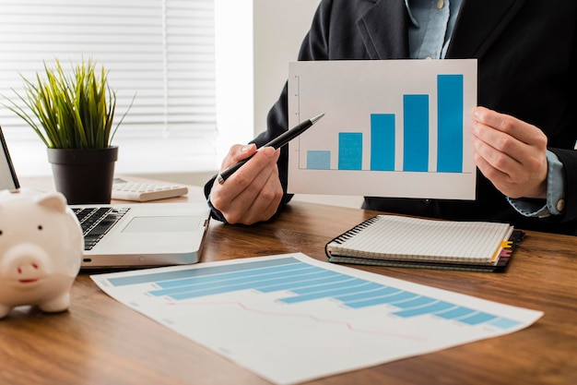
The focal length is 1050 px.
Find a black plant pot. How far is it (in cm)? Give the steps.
Position in the image: (84, 174)
Edge pixels: (52, 166), (112, 179)
Size in pixels = √((112 − 52)² + (179 − 166)²) = 61 px
Real size ≈ 9.0 cm
Distance = focal length × real size / size in pixels = 1050 × 9.0 / 61 = 154.9 cm
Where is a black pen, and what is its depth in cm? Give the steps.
Position in the image: (273, 144)
Edge pixels: (217, 179), (323, 114)
Size in pixels = √((323 − 217)² + (179 − 114)²) = 124 px
Real size ≈ 16.0 cm
Distance = focal length × real size / size in pixels = 1050 × 16.0 / 124 = 135.5 cm
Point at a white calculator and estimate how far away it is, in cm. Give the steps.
Position in the image: (145, 190)
Edge pixels: (112, 190), (187, 191)
Size in pixels = √((187 − 112)² + (191 − 190)²) = 75 px
Real size ≈ 11.8 cm
Distance = focal length × real size / size in pixels = 1050 × 11.8 / 75 = 165.2 cm
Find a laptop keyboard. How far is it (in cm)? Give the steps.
Position in the image: (97, 222)
Edge pixels: (82, 232), (129, 208)
Size in pixels = √((129 − 82)² + (232 − 208)²) = 53 px
Real size ≈ 6.6 cm
Distance = focal length × real size / size in pixels = 1050 × 6.6 / 53 = 130.8 cm
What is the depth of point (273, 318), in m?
0.981
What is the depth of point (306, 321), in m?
0.973
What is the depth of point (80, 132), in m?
1.508
